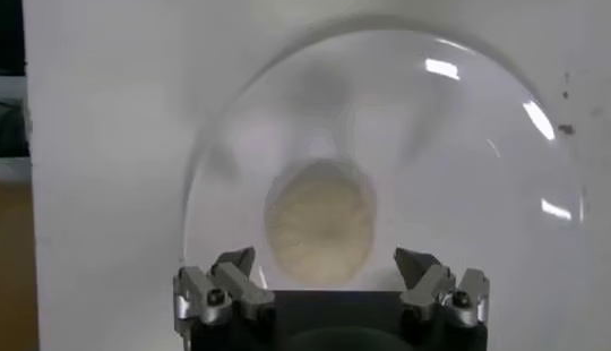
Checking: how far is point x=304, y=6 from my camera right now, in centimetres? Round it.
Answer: 29 cm
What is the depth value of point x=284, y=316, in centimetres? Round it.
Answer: 15 cm
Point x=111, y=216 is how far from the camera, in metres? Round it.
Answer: 0.28 m
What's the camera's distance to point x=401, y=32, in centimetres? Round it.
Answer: 28 cm
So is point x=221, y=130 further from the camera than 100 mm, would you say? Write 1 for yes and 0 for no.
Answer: 1
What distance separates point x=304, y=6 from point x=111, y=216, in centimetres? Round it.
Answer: 22 cm
